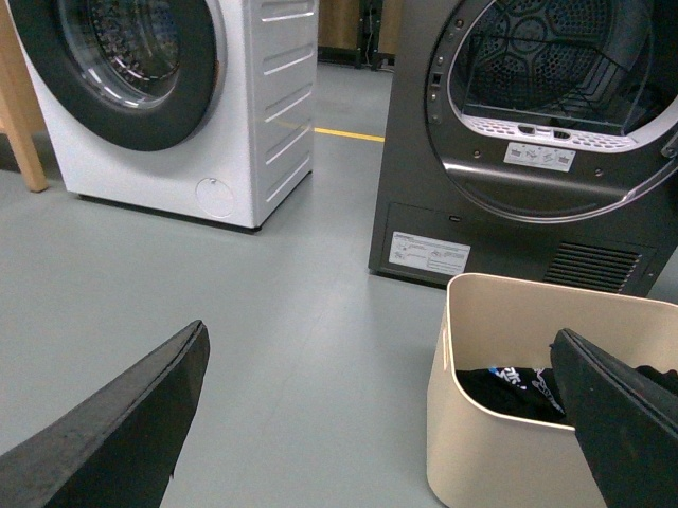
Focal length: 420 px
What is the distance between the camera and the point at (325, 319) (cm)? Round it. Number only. 91
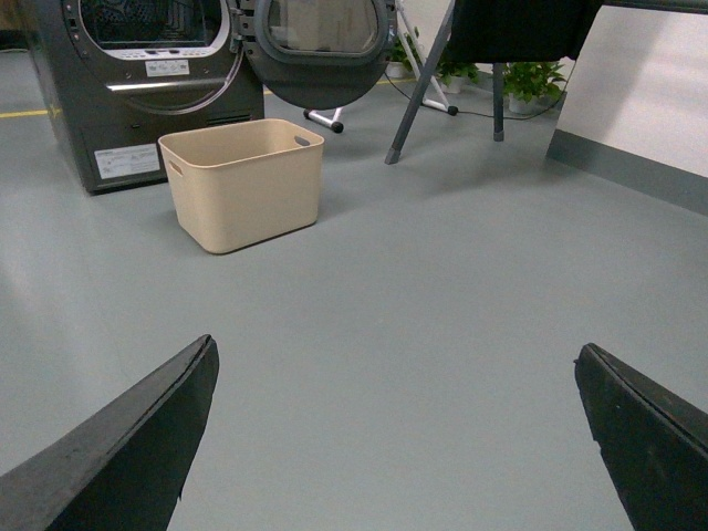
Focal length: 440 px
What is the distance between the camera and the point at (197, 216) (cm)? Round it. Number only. 103
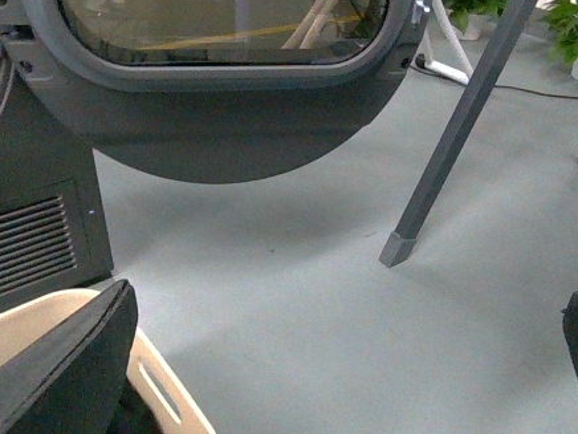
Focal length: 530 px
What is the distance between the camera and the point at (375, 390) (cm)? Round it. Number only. 71
